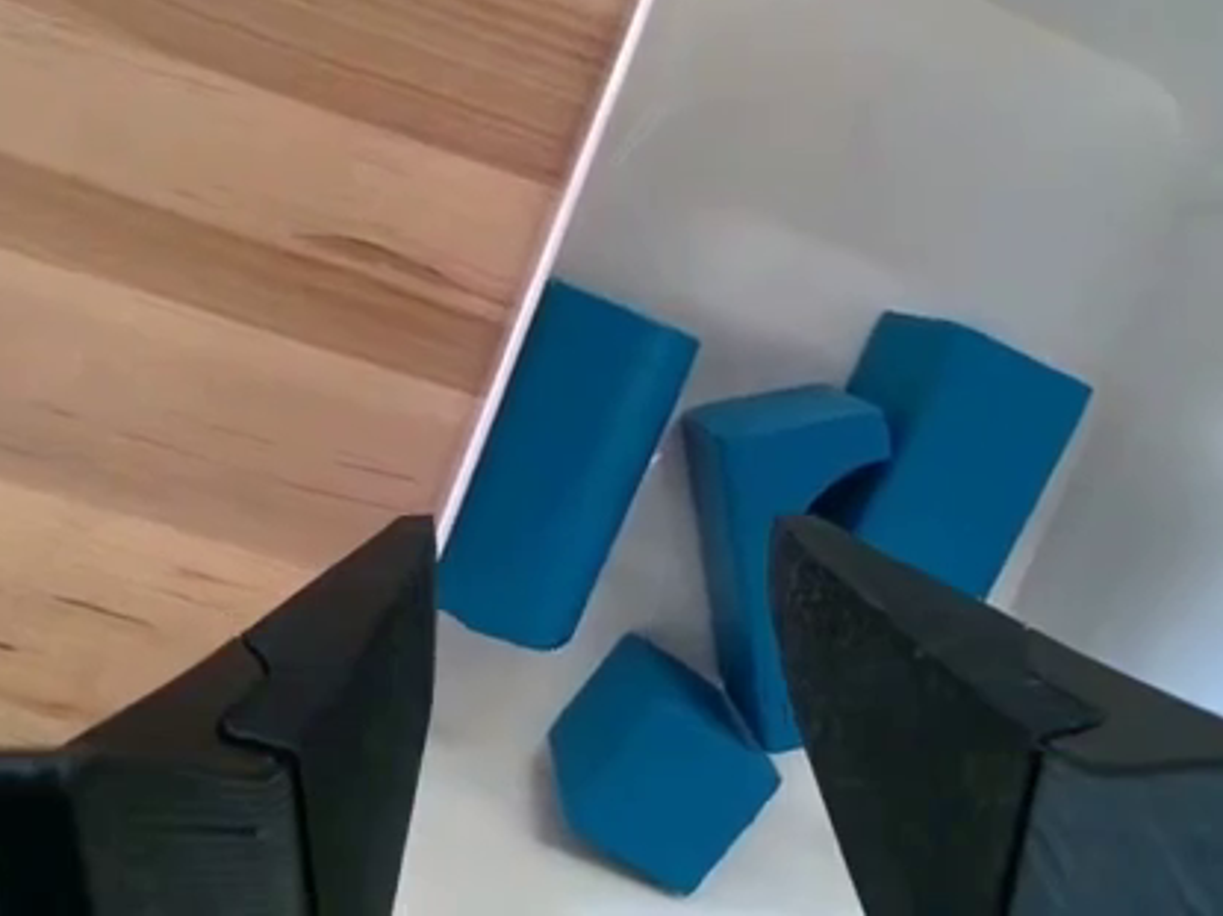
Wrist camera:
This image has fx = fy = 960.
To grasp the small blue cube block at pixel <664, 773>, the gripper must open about 4.0 centimeters.
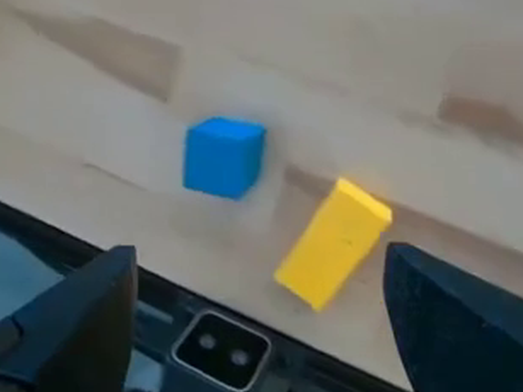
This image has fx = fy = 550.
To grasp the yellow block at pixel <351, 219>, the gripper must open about 2.9 centimeters.
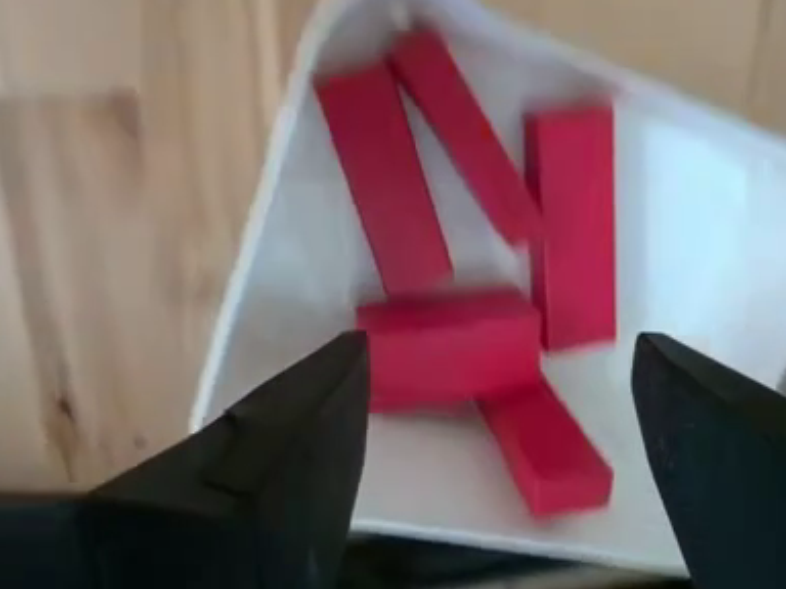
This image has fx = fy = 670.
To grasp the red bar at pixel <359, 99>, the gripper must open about 2.4 centimeters.
